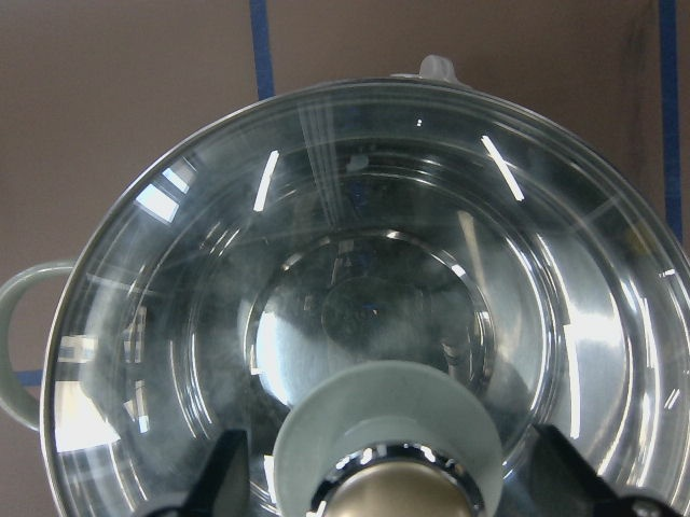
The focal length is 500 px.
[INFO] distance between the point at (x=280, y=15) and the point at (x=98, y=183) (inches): 5.9
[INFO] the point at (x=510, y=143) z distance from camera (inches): 7.1
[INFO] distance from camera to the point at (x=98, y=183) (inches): 12.0
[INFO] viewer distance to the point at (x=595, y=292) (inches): 8.0
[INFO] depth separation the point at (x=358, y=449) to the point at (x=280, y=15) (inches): 6.6
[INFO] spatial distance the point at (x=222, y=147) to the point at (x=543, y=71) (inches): 8.3
